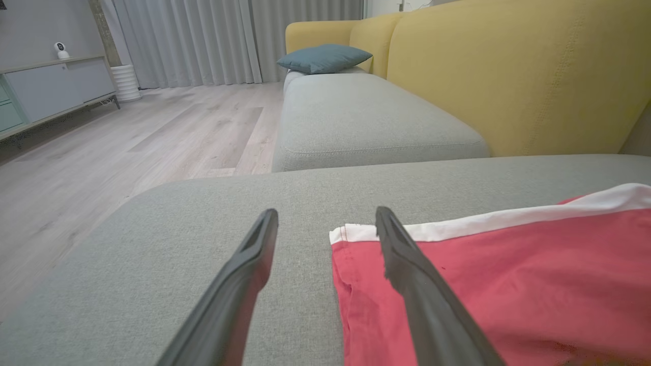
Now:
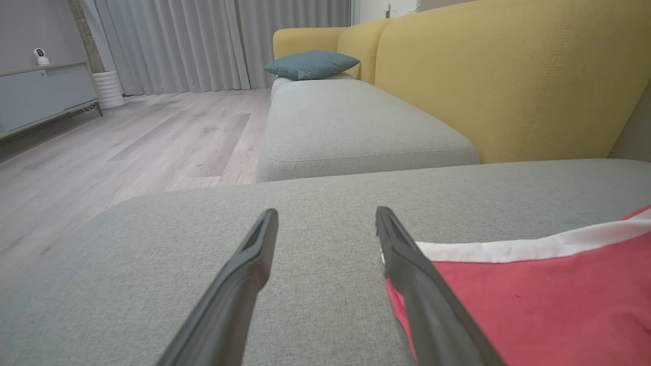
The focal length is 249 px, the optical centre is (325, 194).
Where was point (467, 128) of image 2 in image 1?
[478, 123]
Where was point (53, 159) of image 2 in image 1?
[75, 150]
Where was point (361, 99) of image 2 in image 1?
[373, 93]
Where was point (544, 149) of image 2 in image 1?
[554, 144]
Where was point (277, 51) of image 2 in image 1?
[290, 45]
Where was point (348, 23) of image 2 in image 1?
[360, 16]
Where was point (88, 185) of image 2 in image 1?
[109, 175]
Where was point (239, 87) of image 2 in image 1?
[251, 81]
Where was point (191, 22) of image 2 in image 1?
[205, 16]
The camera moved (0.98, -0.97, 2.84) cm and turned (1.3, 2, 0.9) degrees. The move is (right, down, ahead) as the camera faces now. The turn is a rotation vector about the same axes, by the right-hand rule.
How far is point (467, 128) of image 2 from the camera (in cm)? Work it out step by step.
Match in image 1: (478, 123)
Lens distortion: small
Without the rotation = (478, 123) rotated by (-1.3, -2, -0.9) degrees = (464, 128)
Shift in x = 464 - 467 = -3 px, too small to triangulate
Depth ≈ 70.3 cm
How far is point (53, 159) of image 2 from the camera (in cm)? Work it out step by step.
Match in image 1: (75, 150)
Lens distortion: too large to triangulate
Depth ≈ 145.2 cm
